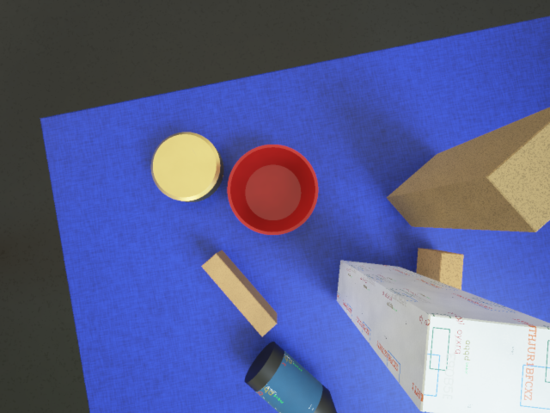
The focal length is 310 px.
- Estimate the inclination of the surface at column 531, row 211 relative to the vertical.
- 90°
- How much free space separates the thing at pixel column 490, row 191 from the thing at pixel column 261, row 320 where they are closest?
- 20.6 cm
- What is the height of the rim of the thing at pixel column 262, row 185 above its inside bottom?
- 4.0 cm
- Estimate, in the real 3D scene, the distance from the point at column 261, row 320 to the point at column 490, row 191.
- 26.0 cm
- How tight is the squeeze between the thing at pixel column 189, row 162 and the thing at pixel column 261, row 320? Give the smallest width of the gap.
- 6.9 cm
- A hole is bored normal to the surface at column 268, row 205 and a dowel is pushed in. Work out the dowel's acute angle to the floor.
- 90°
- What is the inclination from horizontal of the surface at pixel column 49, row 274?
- 0°
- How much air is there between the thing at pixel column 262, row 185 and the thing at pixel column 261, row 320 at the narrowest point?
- 4.7 cm
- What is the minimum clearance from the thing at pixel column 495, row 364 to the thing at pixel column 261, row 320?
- 7.9 cm
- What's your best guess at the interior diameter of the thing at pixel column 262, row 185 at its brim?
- 10.0 cm
